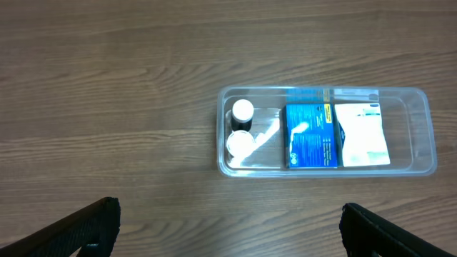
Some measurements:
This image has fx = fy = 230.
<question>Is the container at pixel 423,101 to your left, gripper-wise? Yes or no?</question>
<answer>no</answer>
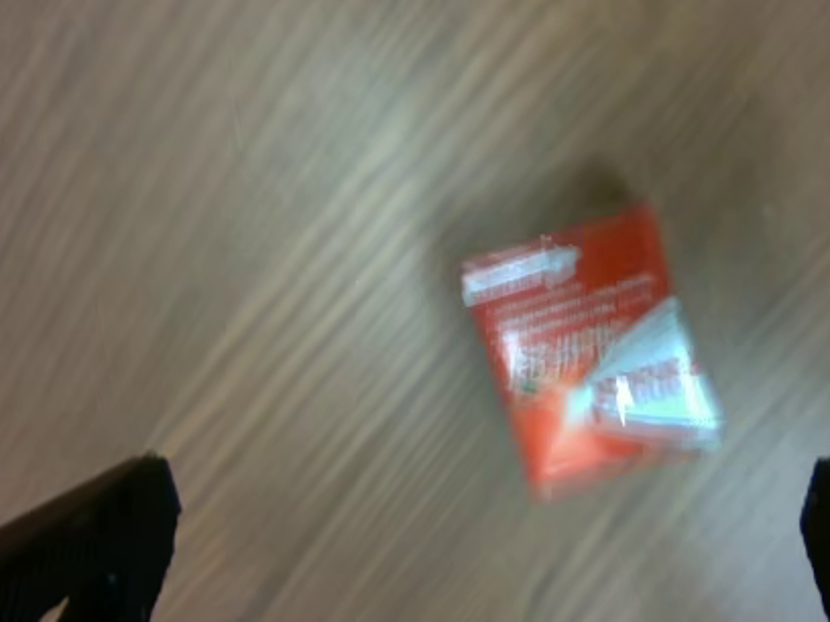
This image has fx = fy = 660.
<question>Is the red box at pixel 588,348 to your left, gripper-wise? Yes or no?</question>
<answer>no</answer>
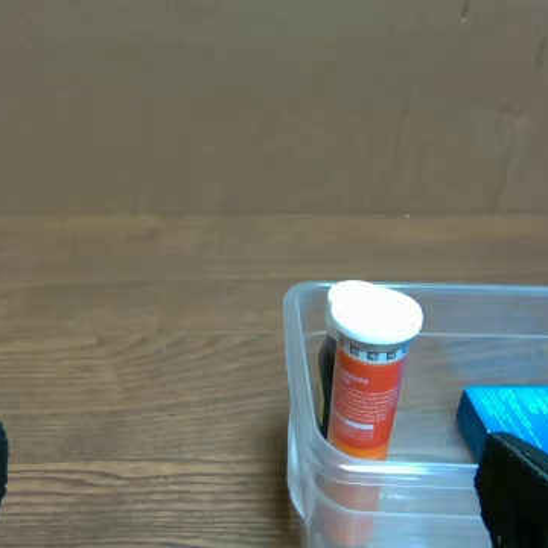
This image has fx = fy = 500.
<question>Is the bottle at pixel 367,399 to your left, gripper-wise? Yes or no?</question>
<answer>no</answer>
